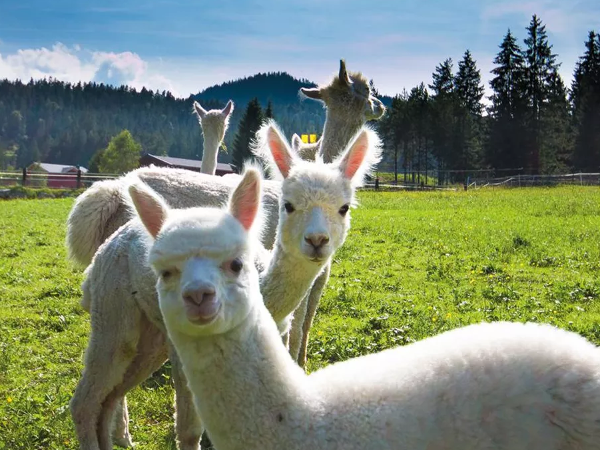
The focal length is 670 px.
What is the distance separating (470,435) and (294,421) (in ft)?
2.43

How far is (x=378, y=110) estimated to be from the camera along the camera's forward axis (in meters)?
8.28

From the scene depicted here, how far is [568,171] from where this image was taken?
61.4 m

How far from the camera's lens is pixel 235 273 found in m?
2.90

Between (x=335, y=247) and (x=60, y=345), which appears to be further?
(x=60, y=345)

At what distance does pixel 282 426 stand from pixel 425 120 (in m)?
69.5

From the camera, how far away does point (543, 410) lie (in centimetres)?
276

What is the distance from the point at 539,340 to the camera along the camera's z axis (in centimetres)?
294

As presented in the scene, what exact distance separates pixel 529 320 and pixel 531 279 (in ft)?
8.69

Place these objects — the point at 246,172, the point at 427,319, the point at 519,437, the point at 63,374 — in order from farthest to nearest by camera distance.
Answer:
1. the point at 427,319
2. the point at 63,374
3. the point at 246,172
4. the point at 519,437

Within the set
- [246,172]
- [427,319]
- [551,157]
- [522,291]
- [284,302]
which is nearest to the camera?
[246,172]

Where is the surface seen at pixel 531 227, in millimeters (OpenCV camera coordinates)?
(5738, 61, 16625)

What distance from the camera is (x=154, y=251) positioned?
2.93m

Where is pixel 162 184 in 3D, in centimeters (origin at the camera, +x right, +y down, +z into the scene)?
(-127, -38, 611)

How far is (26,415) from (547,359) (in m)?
4.50

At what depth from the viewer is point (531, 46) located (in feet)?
221

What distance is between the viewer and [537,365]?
284 cm

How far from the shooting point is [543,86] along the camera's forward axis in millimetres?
65263

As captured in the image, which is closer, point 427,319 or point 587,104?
point 427,319

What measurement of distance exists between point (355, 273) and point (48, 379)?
6.30 meters

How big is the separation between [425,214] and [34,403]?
55.1ft

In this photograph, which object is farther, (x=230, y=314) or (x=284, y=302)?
(x=284, y=302)

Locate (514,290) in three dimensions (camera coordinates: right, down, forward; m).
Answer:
(3.19, 0.98, 9.95)
